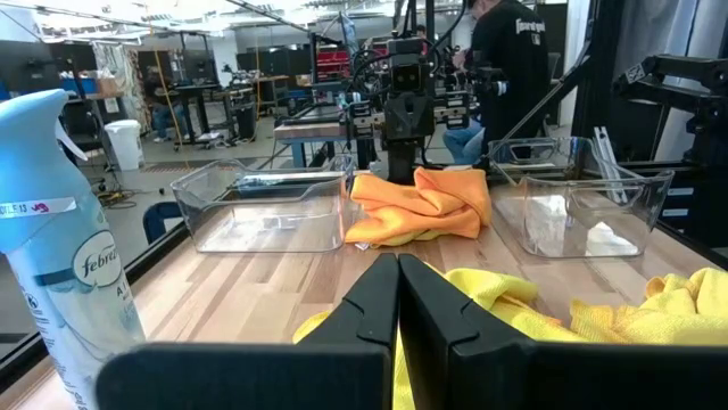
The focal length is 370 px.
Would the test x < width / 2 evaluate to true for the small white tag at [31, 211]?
yes
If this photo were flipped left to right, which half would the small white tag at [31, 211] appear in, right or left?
right
